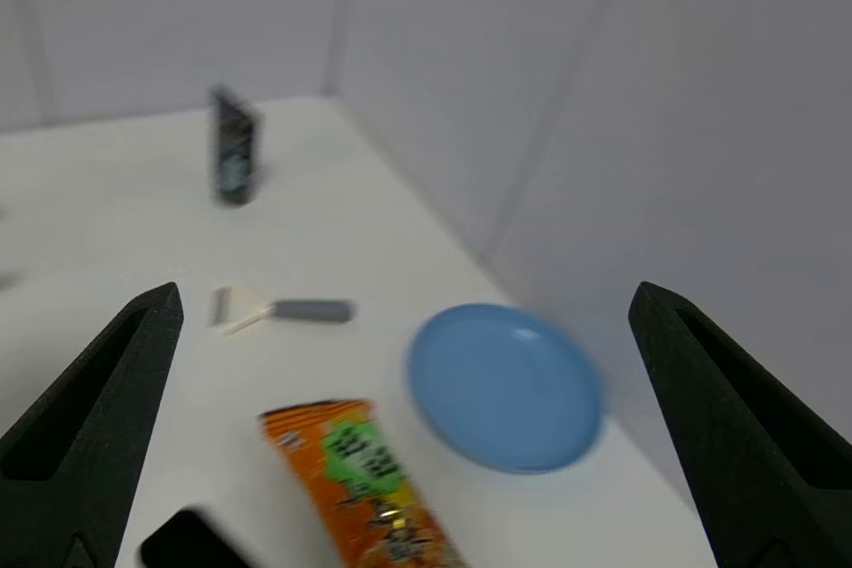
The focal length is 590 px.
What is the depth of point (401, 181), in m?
0.814
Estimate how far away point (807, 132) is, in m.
0.394
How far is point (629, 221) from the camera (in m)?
0.535
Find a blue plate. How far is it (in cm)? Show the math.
Position in the image: (504, 380)
Edge pixels: (412, 344), (597, 433)
Size in the image = sqrt((597 - 412)^2 + (433 - 344)^2) = 205 px
True size ≈ 20.0 cm
Depth = focal length * true size / size in the image = 590 * 20.0 / 205 = 57.6 cm
